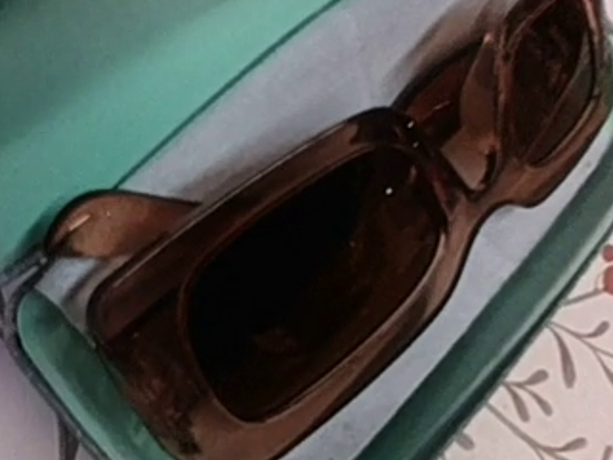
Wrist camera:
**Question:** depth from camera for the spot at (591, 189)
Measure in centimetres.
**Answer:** ~15.0 cm

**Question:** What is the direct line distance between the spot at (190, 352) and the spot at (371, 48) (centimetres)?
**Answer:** ~6.8 cm

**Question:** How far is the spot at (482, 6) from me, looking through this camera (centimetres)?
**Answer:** ~13.7 cm

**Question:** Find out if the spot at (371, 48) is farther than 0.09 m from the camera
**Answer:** yes

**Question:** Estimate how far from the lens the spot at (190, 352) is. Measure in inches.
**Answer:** ~3.5 in

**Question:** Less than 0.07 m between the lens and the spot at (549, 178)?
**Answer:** no

